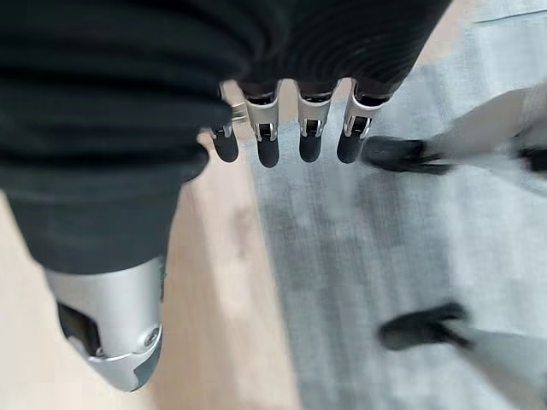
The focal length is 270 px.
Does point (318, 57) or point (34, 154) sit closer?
point (34, 154)

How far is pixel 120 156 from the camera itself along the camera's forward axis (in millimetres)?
53

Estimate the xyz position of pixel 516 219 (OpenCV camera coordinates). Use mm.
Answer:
(512, 3, 532)

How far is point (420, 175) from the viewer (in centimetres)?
55.2

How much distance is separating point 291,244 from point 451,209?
1.081ft

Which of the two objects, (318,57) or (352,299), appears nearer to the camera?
(318,57)

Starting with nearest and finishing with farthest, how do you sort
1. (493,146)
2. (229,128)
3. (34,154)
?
1. (34,154)
2. (229,128)
3. (493,146)

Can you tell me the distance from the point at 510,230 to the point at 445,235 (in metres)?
0.125

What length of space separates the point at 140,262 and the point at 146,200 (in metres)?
0.017

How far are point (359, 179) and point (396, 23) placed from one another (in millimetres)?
529

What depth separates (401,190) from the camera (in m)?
0.554

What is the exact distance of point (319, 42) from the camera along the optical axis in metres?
0.067

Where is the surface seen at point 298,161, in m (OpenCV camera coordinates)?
(0.082, -0.121, 0.571)

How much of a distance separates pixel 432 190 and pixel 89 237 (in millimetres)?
628

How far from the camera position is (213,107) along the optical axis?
0.212 feet

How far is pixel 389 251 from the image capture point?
0.555 m

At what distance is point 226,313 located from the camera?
0.496 metres

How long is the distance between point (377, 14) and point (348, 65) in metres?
0.016

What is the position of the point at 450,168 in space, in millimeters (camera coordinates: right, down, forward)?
(380, -97, 536)

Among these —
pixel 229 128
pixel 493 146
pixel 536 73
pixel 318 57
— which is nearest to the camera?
pixel 318 57

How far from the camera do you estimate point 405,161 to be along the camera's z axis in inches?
20.88

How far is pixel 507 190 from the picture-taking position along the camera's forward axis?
0.535m
